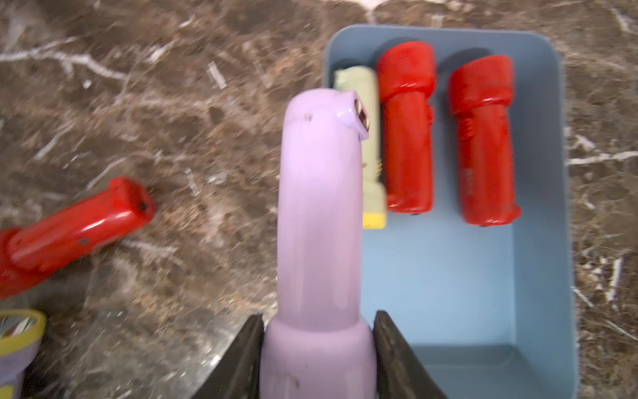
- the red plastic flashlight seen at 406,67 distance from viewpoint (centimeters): 17.0
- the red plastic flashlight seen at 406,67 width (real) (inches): 1.4
